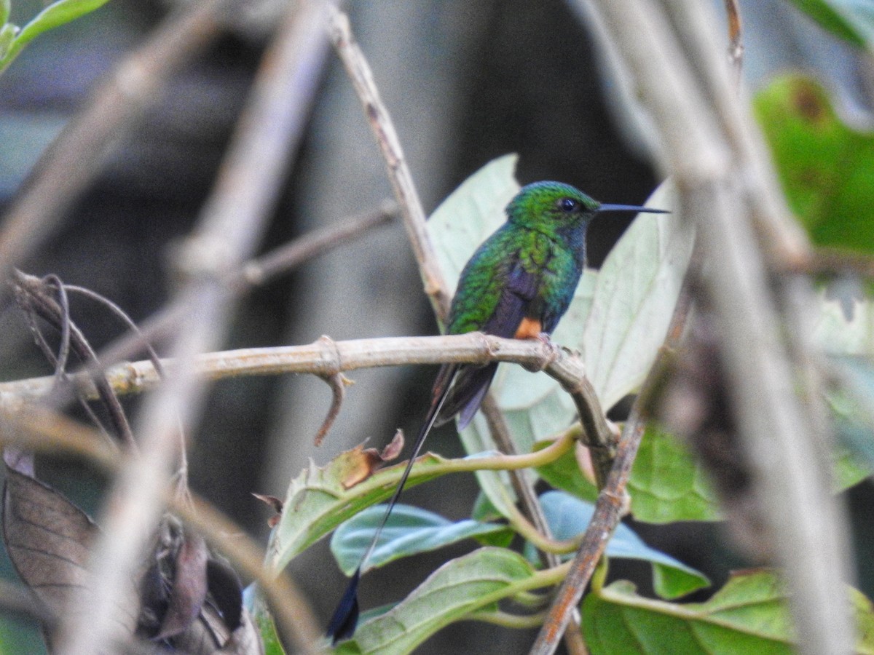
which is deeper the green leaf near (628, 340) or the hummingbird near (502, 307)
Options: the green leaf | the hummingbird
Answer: the hummingbird
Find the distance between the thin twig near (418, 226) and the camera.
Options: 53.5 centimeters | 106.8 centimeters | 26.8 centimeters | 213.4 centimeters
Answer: 26.8 centimeters
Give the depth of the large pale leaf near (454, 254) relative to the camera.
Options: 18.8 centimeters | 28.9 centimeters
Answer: 28.9 centimeters
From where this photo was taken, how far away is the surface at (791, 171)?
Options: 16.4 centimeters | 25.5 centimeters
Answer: 16.4 centimeters
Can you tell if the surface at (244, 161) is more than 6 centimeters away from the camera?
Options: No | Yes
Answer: Yes
